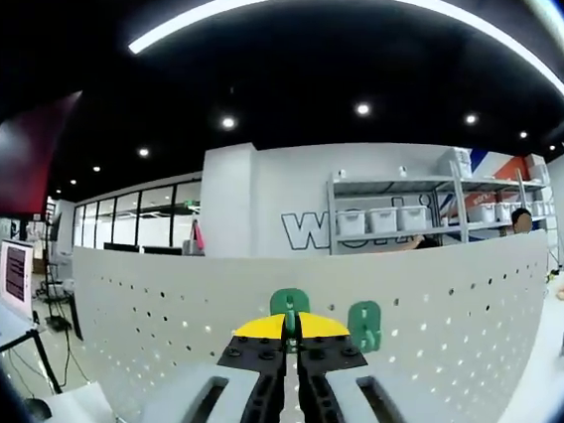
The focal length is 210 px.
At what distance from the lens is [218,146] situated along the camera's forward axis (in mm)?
3102

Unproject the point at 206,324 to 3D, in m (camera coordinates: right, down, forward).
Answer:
(-0.067, 0.097, 0.154)

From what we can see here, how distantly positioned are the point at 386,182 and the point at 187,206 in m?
3.060

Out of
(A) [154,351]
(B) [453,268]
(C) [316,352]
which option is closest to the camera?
(C) [316,352]

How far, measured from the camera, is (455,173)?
1.742 m

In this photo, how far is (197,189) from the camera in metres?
3.509

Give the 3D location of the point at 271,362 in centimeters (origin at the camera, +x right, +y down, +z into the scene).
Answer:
(-0.5, 5.6, 6.3)

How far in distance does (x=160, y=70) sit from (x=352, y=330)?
9.107 ft

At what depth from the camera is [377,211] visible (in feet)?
6.243

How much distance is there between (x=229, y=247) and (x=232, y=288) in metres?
2.376

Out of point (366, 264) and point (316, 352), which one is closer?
point (316, 352)

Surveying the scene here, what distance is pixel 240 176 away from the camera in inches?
102.21

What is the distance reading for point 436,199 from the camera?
7.393 ft

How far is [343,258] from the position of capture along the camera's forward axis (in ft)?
0.471

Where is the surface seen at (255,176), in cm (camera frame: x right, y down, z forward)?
(-35.1, -46.9, 275.3)

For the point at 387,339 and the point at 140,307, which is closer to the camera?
the point at 387,339

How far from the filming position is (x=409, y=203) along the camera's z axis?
2.373 m

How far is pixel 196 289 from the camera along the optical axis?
6.36 inches

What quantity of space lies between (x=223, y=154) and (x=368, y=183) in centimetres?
189.2

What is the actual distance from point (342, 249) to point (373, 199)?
76.3 centimetres

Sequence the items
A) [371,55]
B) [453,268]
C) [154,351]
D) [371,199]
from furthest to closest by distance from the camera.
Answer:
[371,199] → [371,55] → [154,351] → [453,268]

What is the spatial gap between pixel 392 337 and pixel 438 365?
67 mm

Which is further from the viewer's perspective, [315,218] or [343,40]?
[315,218]
